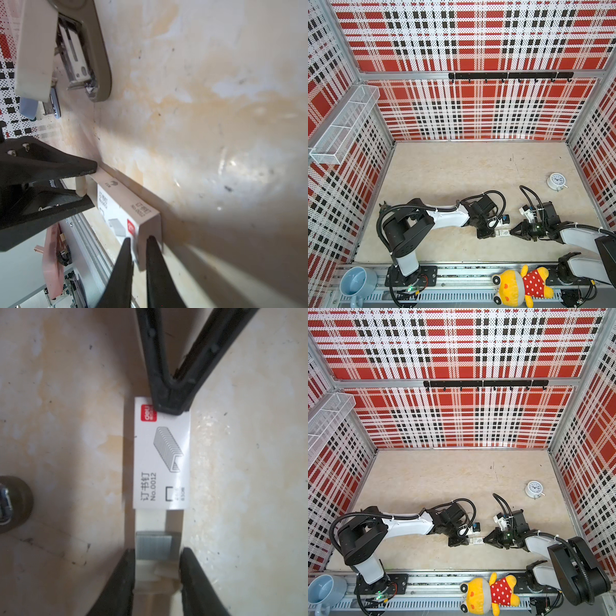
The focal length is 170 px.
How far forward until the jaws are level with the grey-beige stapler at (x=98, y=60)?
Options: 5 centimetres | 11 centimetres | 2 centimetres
5 centimetres
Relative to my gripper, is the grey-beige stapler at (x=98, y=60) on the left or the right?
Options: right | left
left
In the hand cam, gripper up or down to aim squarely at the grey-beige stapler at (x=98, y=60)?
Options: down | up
up
